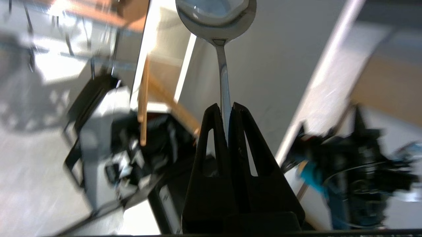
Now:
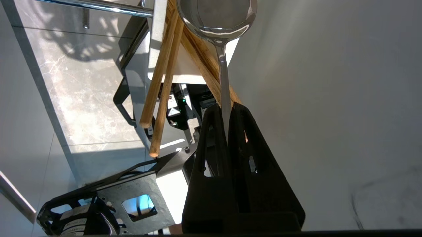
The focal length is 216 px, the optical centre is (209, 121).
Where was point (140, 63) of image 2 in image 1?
[96, 125]
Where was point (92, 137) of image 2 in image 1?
[20, 225]
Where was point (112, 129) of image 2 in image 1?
[49, 208]
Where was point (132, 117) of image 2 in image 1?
[79, 182]
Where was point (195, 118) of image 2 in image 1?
[148, 175]
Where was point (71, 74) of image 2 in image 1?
[7, 148]
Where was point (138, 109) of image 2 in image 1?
[90, 171]
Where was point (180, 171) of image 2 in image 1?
[144, 204]
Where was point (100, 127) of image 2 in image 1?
[34, 209]
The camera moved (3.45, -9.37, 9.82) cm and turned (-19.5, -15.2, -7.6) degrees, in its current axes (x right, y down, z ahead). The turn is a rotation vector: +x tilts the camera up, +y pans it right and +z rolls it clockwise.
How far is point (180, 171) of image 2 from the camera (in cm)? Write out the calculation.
Same point in image 1: (144, 204)
Lens distortion: small
Without the rotation = (144, 204) rotated by (19.5, 15.2, 7.6) degrees = (201, 120)
Disparity in y = 120 - 171 = -51 px
Pixels from centre = 120 - 121 = -1 px
Depth = (focal length * move down - pixels from centre * move ahead) / disparity = (216 * (-9.37) - (-1) * 9.82) / (-51) = (-2023.92 - (-9.82)) / (-51) = -2014.1 / (-51) = 39.5 cm
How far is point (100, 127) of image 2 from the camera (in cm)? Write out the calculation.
Same point in image 1: (34, 209)
Lens distortion: small
Without the rotation = (34, 209) rotated by (19.5, 15.2, 7.6) degrees = (116, 109)
Disparity in y = 109 - 127 = -18 px
Pixels from centre = 109 - 121 = -12 px
Depth = (focal length * move down - pixels from centre * move ahead) / disparity = (216 * (-9.37) - (-12) * 9.82) / (-18) = (-2023.92 - (-117.84)) / (-18) = -1906.08 / (-18) = 105.9 cm
